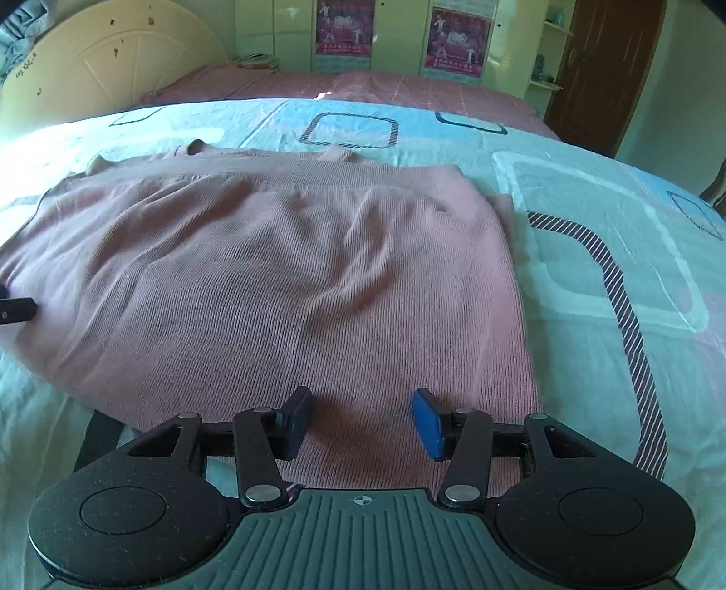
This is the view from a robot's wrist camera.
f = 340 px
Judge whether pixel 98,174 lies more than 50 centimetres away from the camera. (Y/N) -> N
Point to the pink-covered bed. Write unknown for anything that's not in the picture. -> 363,91
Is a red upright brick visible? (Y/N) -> N
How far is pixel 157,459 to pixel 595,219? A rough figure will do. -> around 39 centimetres
